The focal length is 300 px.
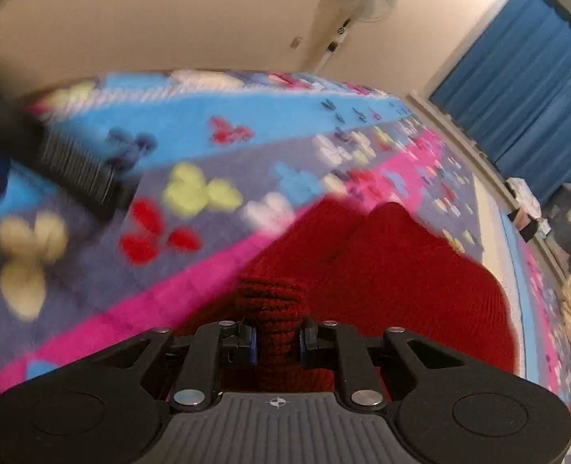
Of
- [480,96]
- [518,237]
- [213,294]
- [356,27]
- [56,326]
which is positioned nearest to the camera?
[56,326]

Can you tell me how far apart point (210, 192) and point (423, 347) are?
0.214 m

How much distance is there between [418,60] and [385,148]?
56.16 inches

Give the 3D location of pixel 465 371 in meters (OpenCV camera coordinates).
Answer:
(0.045, 0.034, 0.060)

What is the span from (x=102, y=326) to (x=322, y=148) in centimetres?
37.8

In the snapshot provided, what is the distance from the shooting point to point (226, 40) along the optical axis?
128.3 centimetres

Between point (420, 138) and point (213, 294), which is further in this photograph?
point (420, 138)

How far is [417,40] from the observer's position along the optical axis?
1.474m

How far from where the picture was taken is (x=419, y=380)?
0.197 ft

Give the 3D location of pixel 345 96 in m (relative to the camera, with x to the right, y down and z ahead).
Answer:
(0.156, -0.349, 0.712)

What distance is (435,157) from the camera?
895 mm

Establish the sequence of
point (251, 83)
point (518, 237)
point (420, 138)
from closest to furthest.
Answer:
point (251, 83), point (420, 138), point (518, 237)

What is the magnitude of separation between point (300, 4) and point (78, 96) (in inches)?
65.46

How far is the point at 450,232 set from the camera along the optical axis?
1.764 feet

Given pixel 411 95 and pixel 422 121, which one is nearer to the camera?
pixel 422 121

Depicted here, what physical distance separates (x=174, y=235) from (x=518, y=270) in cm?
101.9

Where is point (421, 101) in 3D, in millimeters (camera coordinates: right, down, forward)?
(892, -860, 1710)

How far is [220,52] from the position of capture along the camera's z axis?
1328mm

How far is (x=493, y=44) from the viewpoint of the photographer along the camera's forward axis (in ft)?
5.371

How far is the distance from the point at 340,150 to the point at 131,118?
0.323 m

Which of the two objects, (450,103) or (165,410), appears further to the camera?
(450,103)

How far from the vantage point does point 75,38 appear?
0.700 m

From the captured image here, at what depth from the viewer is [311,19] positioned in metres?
1.554
